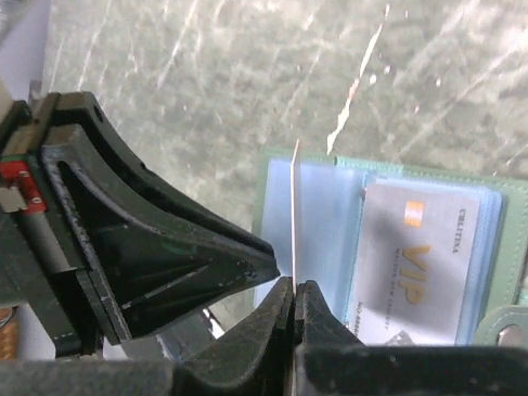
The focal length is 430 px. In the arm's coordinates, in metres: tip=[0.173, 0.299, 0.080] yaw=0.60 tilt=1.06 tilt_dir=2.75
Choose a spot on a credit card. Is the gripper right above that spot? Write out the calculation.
Credit card: pixel (416, 232)
Where the gripper would land: (400, 267)
Error right in the image ≈ 0.007 m
Error up in the image ≈ 0.017 m
Image right, in the arm's axes = (cos(yaw), sin(yaw)) = (cos(0.60), sin(0.60)) = (0.825, 0.565)
Image up, in the arm's axes = (-sin(yaw), cos(yaw)) = (-0.565, 0.825)
Move = error right × image right + error up × image up = 0.007 × (0.825, 0.565) + 0.017 × (-0.565, 0.825) = (-0.004, 0.018) m
Target = tip + move = (0.173, 0.299) + (-0.004, 0.018) = (0.169, 0.317) m
Distance to move = √((-0.004)² + 0.018²) = 0.018 m
Lined up (within 0.02 m)? 0.018 < 0.02, so yes
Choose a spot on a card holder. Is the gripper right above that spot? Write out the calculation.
Card holder: pixel (515, 319)
Where the gripper would land: (400, 267)
Error right in the image ≈ 0.051 m
Error up in the image ≈ -0.013 m
Image right, in the arm's axes = (cos(yaw), sin(yaw)) = (cos(0.60), sin(0.60)) = (0.825, 0.565)
Image up, in the arm's axes = (-sin(yaw), cos(yaw)) = (-0.565, 0.825)
Move = error right × image right + error up × image up = 0.051 × (0.825, 0.565) + (-0.013) × (-0.565, 0.825) = (0.049, 0.018) m
Target = tip + move = (0.173, 0.299) + (0.049, 0.018) = (0.222, 0.317) m
Distance to move = √(0.049² + 0.018²) = 0.052 m
Lined up (within 0.02 m)? 0.052 ≥ 0.02, so no
